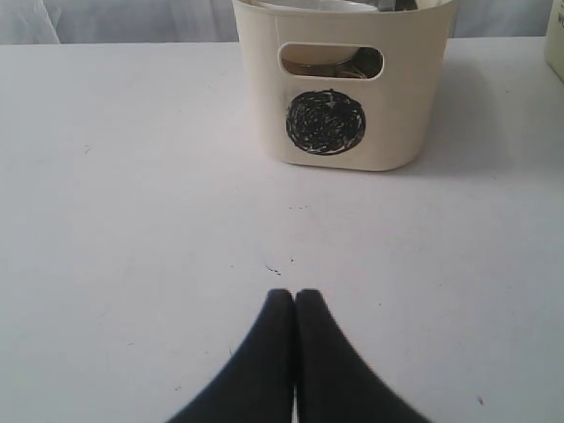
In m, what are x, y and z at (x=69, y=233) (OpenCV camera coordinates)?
(-0.167, 0.017, 0.378)

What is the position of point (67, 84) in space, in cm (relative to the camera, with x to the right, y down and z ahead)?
(-27.0, -16.0, 60.0)

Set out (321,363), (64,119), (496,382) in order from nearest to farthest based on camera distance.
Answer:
1. (321,363)
2. (496,382)
3. (64,119)

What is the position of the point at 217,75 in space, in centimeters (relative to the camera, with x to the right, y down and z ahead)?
(-8.2, -17.3, 60.0)

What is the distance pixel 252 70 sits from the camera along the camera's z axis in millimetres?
379

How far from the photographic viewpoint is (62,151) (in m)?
0.475

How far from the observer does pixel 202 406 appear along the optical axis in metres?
0.070

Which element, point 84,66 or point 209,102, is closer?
point 209,102

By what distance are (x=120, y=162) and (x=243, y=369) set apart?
16.07 inches

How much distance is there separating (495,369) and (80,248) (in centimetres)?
29.4

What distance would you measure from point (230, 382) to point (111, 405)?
0.222 metres

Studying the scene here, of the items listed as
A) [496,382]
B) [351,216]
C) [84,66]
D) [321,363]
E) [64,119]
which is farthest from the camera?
[84,66]

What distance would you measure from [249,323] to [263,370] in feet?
0.744

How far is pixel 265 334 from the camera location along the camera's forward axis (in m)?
0.093

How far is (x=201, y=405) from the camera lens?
71mm

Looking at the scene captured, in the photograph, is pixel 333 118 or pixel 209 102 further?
pixel 209 102

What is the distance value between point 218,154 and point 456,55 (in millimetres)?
355

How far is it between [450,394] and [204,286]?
16.6 cm

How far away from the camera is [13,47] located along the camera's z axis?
0.711m

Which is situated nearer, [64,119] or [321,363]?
[321,363]

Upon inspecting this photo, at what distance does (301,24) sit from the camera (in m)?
0.333

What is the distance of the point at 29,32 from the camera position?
2.526 ft

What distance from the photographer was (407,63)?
0.341 meters
